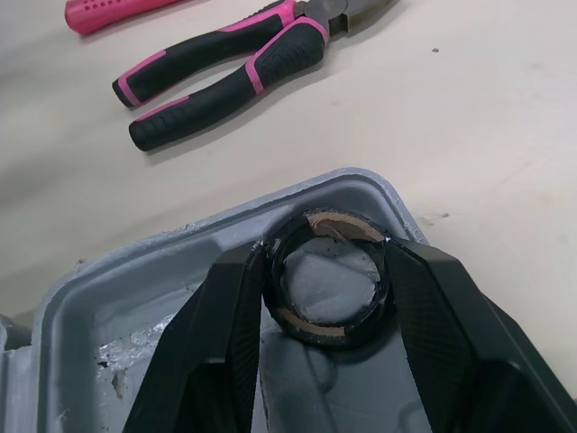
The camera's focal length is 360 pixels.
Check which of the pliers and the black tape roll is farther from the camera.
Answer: The pliers
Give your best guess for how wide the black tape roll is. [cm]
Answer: Approx. 3.7 cm
